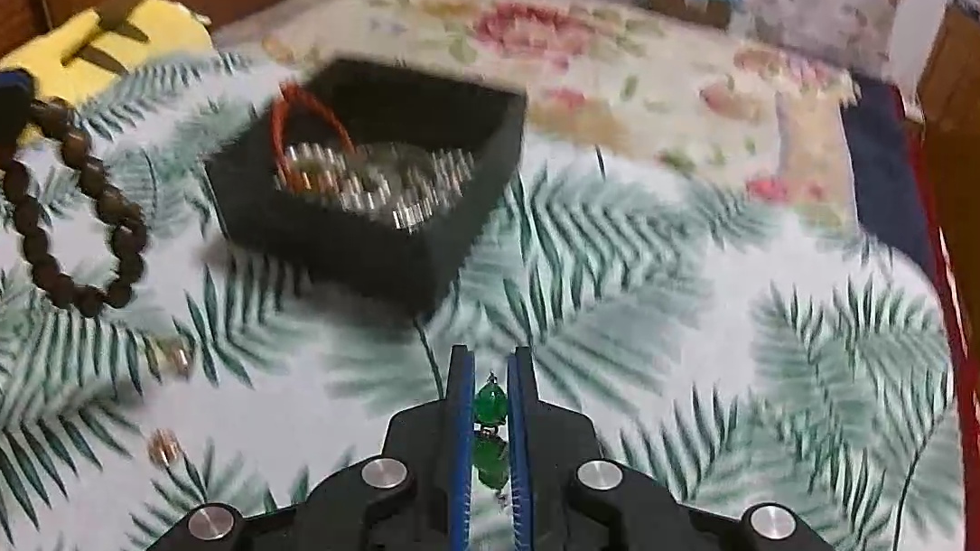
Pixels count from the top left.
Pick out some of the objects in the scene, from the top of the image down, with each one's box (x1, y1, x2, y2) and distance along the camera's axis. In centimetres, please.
1. black box: [206, 59, 527, 315]; 34.1 cm
2. silver jewelry: [275, 142, 474, 230]; 30.0 cm

